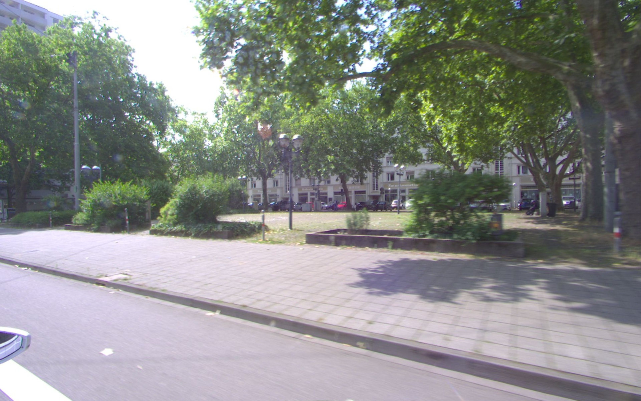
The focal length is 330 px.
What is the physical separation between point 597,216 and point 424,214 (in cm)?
1106

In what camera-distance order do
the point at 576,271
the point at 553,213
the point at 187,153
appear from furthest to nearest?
the point at 187,153 > the point at 553,213 > the point at 576,271

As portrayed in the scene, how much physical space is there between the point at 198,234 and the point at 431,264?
912 centimetres

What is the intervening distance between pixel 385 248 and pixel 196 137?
51.3 m

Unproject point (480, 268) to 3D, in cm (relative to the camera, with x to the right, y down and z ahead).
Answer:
(313, 116, 641)

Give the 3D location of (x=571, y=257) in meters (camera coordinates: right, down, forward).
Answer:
(5.20, 1.01, 6.81)

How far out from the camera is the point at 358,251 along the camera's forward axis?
8.74 m

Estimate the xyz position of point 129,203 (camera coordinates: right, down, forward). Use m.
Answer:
(-9.82, -0.19, 16.80)

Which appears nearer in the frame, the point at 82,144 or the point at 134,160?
the point at 82,144

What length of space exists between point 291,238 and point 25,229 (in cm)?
1803

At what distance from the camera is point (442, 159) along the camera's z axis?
42.4 m

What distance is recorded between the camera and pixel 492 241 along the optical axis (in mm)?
7554

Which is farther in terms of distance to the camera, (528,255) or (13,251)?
(13,251)

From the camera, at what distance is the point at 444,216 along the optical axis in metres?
8.45

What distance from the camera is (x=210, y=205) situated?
13.0 meters

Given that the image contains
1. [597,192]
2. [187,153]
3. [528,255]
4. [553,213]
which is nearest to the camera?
[528,255]

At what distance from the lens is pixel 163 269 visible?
23.6ft

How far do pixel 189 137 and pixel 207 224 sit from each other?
46.0 metres

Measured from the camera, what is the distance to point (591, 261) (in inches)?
261

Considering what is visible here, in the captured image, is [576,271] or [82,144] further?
[82,144]

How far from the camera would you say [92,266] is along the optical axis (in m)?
7.81

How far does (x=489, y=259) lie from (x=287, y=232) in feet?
25.0

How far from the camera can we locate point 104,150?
33.6 m
